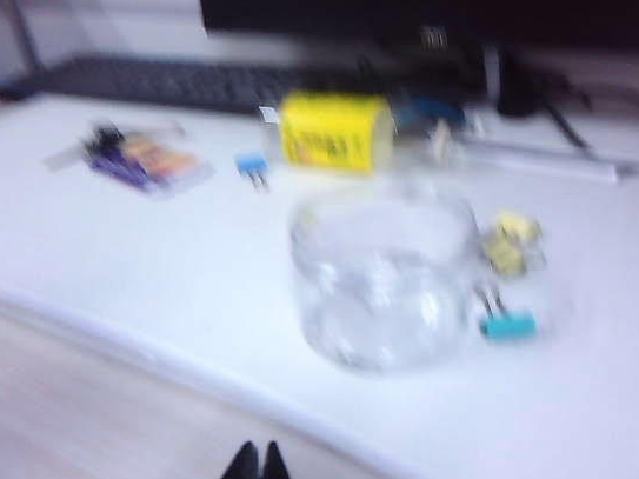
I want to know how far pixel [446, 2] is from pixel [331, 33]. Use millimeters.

Roughly 121 millimeters.

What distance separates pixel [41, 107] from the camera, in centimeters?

It's about 67.7 centimeters away.

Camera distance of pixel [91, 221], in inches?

17.1 inches or so.

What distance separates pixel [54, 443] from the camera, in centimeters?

Looks like 33.0 centimeters.

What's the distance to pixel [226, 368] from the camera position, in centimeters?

About 29.3 centimeters.

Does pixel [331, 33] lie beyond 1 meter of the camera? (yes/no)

No.

